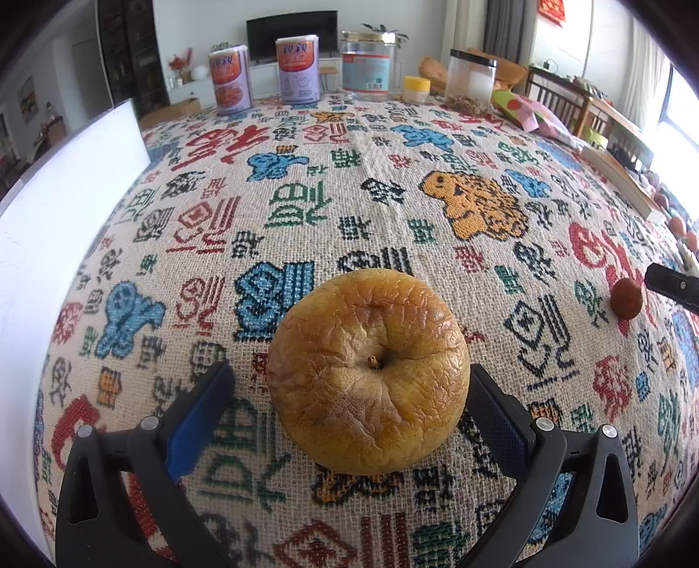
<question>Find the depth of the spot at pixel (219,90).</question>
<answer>31.0 cm, roughly.</answer>
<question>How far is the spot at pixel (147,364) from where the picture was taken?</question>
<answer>Somewhere near 11.0 cm.</answer>
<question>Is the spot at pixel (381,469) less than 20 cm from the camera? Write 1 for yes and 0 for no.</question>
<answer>1</answer>
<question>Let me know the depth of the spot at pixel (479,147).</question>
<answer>Close to 26.4 cm.</answer>
